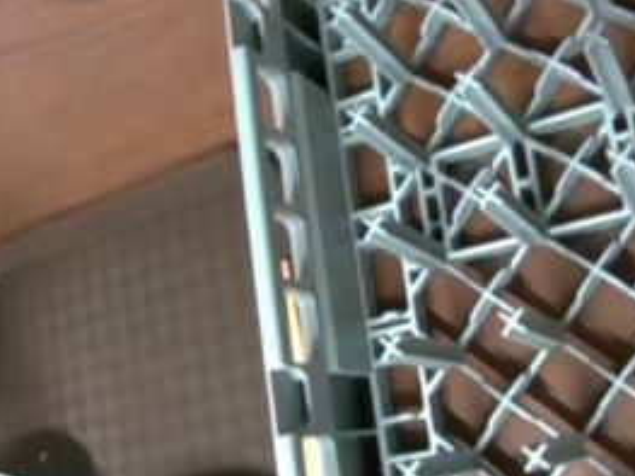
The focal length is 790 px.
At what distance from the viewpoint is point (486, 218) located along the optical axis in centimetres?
40.8

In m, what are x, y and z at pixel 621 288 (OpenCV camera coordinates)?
(0.142, 0.024, 0.361)

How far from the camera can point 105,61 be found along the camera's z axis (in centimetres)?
58.5

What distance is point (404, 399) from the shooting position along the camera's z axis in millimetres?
413

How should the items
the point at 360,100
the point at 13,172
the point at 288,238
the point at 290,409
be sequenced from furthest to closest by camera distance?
the point at 13,172, the point at 360,100, the point at 288,238, the point at 290,409

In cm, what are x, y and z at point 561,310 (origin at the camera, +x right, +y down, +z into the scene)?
(12.1, 3.6, 38.4)

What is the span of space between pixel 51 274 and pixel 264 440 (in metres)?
0.217

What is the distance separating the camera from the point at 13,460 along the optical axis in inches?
21.73

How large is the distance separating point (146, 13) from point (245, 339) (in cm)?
25.3

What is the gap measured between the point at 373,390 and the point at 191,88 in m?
0.248

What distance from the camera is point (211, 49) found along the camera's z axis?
21.14 inches

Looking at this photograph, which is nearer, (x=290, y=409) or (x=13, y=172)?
(x=290, y=409)

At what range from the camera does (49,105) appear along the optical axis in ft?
1.988

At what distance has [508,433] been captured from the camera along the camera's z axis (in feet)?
1.252

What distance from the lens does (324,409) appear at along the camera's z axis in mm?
369

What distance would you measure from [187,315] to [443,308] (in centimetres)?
17.3

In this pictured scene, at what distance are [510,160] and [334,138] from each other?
0.333ft

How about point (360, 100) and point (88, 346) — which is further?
point (88, 346)

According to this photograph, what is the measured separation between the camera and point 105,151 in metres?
0.568

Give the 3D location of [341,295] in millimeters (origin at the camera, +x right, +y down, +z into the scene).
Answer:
(13, 31, 411)

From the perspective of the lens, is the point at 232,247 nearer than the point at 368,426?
No

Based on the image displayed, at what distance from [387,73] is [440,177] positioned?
0.213 ft

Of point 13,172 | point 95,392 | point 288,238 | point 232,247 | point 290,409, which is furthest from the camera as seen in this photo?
point 13,172
